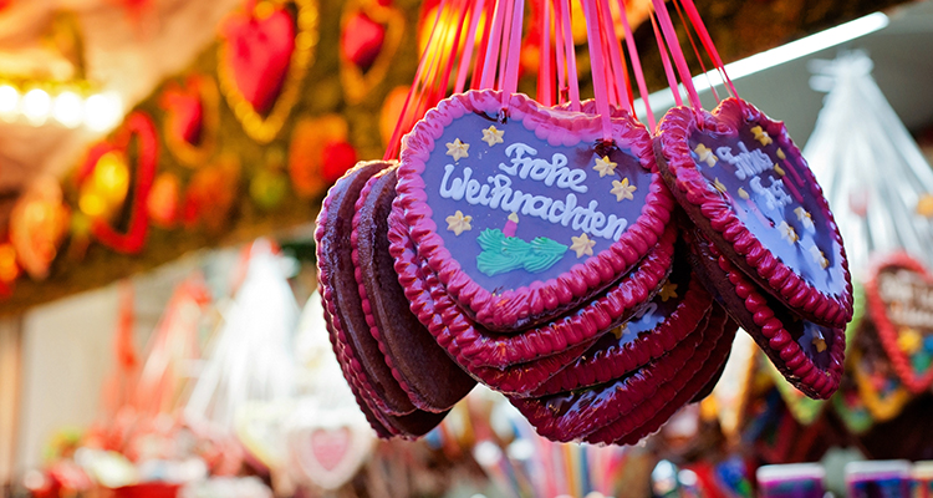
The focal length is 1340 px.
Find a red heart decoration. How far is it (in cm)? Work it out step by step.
Pixel: (141, 182)
Edge pixels: (121, 252), (136, 112)
Size in the image = √((136 − 121)² + (252 − 112)²) = 141 px
Actual size ≈ 19.4 cm
Distance = focal length × actual size / size in the image = 1340 × 19.4 / 141 = 184.4 cm
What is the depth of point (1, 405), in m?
2.57
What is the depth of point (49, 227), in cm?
217.0
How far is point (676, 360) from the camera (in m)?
0.75
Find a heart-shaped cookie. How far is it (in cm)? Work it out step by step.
Pixel: (526, 203)
Edge pixels: (397, 188), (666, 223)
Size in the image = √((666 − 397)² + (223 − 188)²) = 271 px
Actual size ≈ 14.7 cm
Distance = focal length × actual size / size in the image = 1340 × 14.7 / 271 = 72.7 cm
